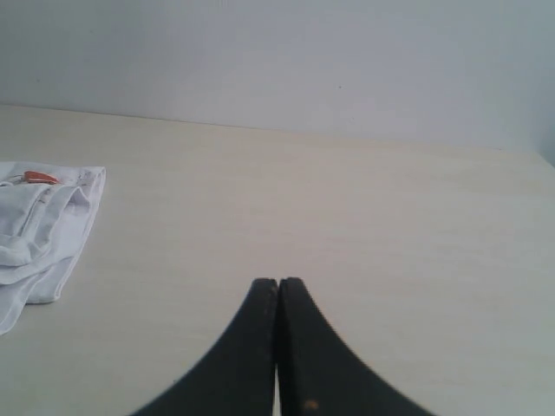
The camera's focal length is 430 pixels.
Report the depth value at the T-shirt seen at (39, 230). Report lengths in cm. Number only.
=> 38.3
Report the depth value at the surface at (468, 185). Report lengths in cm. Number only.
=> 57.9
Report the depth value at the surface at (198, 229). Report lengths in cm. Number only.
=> 44.6
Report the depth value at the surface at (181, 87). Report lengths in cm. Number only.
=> 65.6
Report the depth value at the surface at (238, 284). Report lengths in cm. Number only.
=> 37.9
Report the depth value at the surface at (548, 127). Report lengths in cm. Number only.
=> 66.0
